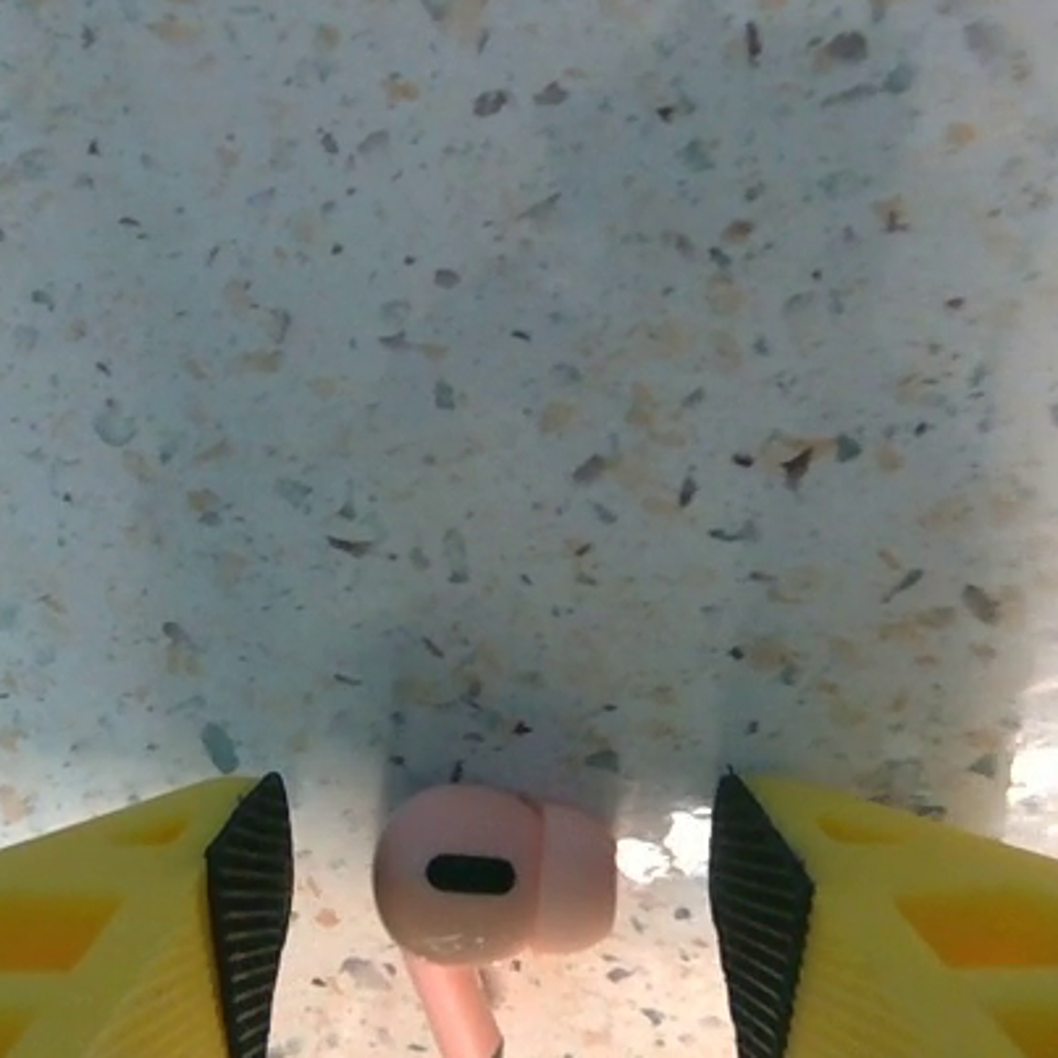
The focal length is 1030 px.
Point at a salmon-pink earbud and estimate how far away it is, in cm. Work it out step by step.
Location: (476, 878)
Endpoints: (405, 951), (612, 861)
Apparent size = √((612 − 405)² + (951 − 861)²) = 226 px
True size ≈ 1.9 cm
Depth = focal length × true size ÷ apparent size = 1030 × 1.9 ÷ 226 = 8.7 cm
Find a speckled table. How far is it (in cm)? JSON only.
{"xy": [429, 203], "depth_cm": 8.4}
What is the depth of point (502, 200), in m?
0.08
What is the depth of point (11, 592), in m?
0.10
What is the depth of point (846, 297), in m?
0.08
